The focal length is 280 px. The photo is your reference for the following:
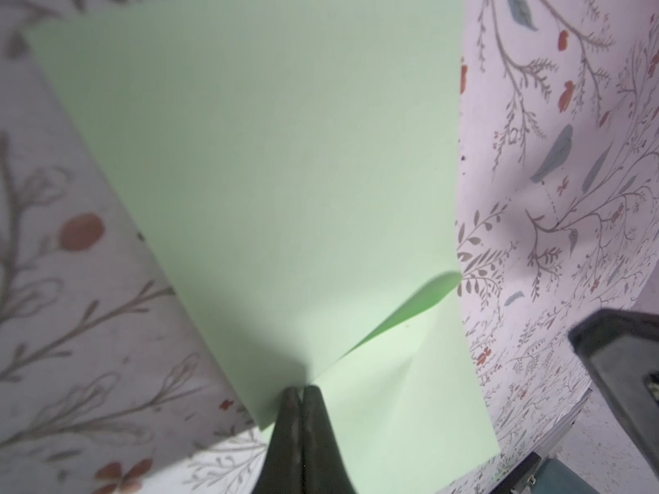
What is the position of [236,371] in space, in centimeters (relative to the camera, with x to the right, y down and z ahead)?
(-2.7, 3.4, 7.8)

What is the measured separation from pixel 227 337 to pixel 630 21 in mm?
212

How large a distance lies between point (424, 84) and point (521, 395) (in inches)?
12.05

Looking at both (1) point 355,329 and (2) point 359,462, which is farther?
(2) point 359,462

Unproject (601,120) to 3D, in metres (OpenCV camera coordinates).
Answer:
(0.141, -0.062, 0.159)

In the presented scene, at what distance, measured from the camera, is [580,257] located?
226 mm

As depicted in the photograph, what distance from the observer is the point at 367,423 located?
12.9cm

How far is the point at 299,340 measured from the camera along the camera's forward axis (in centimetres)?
8.8

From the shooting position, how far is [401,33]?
0.072 m

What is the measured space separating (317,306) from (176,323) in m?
0.040

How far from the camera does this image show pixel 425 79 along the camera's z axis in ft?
0.267

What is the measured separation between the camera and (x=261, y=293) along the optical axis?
2.91 inches

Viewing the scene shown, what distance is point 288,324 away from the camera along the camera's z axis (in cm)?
8.3

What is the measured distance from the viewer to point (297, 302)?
0.082 meters

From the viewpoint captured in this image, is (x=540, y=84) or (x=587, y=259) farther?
(x=587, y=259)

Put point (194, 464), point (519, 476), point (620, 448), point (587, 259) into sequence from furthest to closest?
point (620, 448), point (519, 476), point (587, 259), point (194, 464)

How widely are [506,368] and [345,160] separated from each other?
0.226 m

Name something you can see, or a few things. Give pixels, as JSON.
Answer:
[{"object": "paper", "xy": [273, 171]}]
